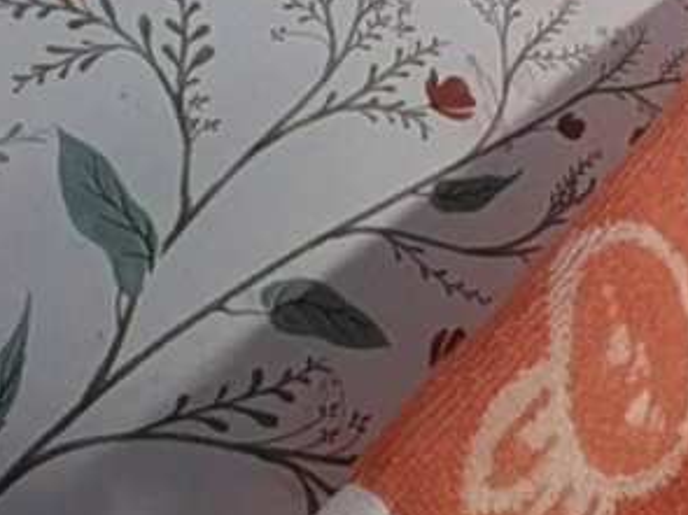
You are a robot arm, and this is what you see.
<question>Check the photo: how much farther is the spot at (493, 194) than the spot at (399, 476)?</question>
<answer>52 mm</answer>
<question>Check the photo: how much farther is the spot at (479, 96) than the spot at (663, 425)?</question>
<answer>26 mm</answer>
<question>Check the photo: how much farther is the spot at (444, 66) than the spot at (269, 182)?</question>
<answer>23 mm</answer>
<question>Check the photo: how much farther is the spot at (437, 40) than the towel located at (686, 418)?</question>
<answer>22 mm</answer>
<question>Estimate, in the real 3D scene, the distance from the towel located at (686, 418) to the spot at (493, 194).</question>
<answer>57 mm</answer>
<question>Distance of the spot at (479, 96) relative to the spot at (663, 425)?</question>
<answer>75 mm</answer>
